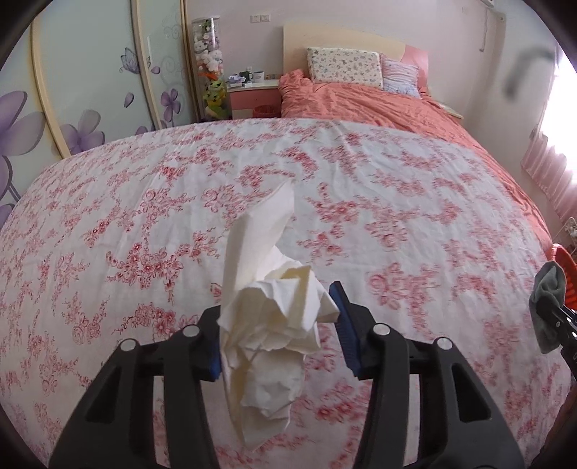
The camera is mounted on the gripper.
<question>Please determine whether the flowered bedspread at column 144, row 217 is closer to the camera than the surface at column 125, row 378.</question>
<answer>no</answer>
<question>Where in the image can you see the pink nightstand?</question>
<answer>column 254, row 99</answer>
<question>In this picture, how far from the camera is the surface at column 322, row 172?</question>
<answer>9.1 in</answer>
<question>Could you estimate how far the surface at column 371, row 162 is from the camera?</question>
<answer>9.8 in</answer>
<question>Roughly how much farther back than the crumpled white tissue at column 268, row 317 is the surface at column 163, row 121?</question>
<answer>46.6 in</answer>
